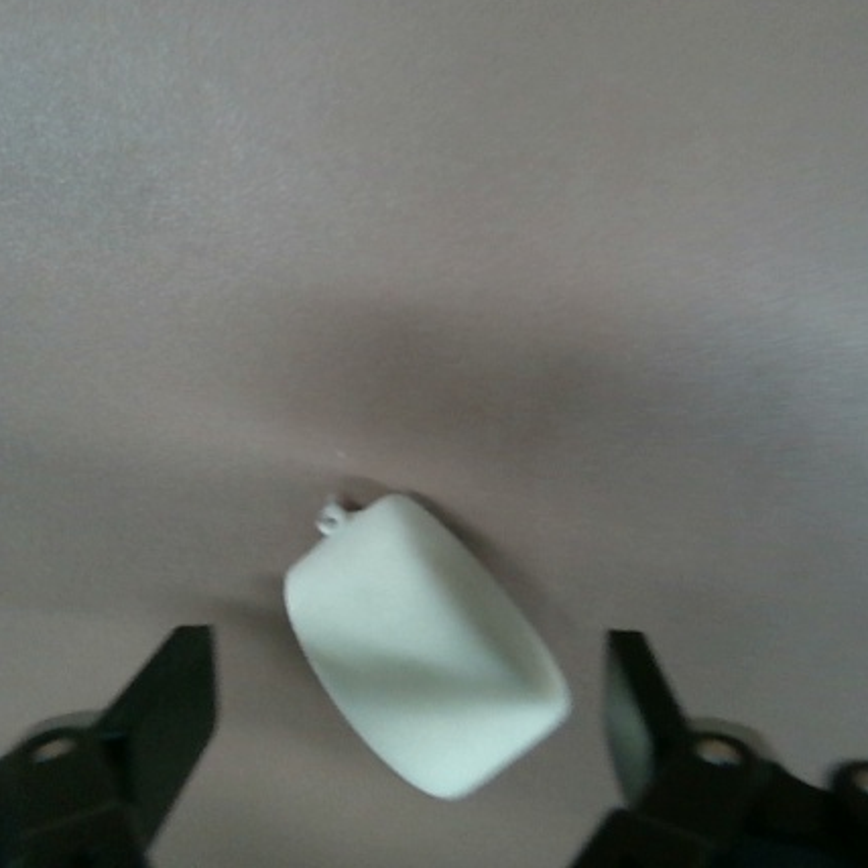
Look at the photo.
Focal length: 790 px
Tell me how long the bun @ 427,647 is, end to end. 6.5 centimeters.
how wide is the bun @ 427,647, more than 6 centimeters? True or false? False.
